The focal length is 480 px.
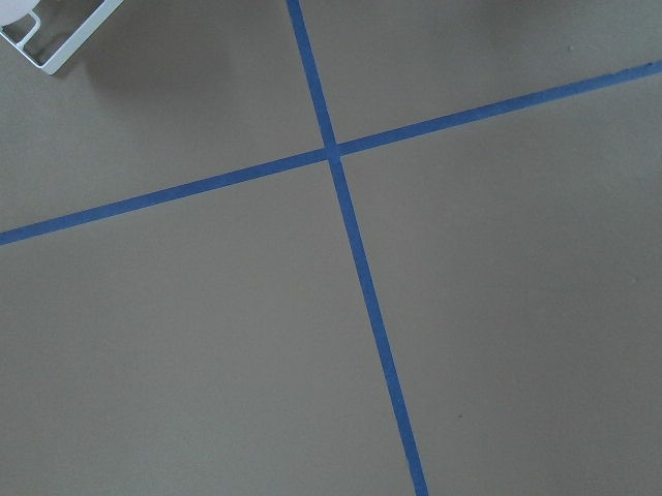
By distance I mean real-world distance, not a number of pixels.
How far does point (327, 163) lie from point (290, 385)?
177mm

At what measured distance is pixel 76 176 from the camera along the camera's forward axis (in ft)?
1.25

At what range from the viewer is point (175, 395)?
378 millimetres

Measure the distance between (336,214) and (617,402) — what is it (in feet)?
0.86

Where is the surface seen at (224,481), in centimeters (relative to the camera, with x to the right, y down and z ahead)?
(-8.3, 18.0, 37.6)

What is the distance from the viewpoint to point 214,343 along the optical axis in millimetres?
379

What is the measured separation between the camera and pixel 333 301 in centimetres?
37.8

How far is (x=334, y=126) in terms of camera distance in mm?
381

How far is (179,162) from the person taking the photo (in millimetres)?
382

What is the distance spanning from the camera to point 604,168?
378 mm

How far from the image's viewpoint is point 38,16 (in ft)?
1.24

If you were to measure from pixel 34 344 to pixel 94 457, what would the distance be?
10.1 centimetres

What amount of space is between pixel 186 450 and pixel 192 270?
0.14 m

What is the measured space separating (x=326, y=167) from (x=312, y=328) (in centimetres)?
12.7

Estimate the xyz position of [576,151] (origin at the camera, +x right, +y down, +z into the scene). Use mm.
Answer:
(193, -78, 378)

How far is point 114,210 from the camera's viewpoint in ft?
1.25

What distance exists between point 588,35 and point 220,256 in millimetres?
340

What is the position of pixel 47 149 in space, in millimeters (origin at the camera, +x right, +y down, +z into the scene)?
(-227, -81, 383)
